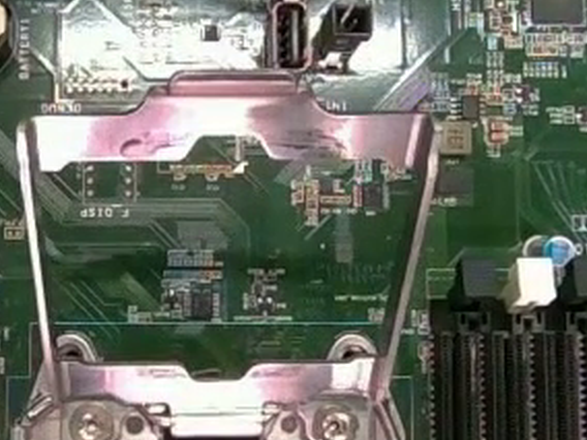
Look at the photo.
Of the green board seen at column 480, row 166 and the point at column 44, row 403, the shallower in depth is the point at column 44, row 403.
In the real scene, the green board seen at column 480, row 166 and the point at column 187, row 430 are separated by 0.080 m, point to point.
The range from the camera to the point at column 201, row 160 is 0.165 m.
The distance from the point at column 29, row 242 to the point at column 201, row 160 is 0.038 m.
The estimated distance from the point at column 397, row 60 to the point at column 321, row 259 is 0.044 m.
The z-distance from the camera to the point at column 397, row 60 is 0.175 m.
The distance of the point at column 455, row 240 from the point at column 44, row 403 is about 0.088 m.
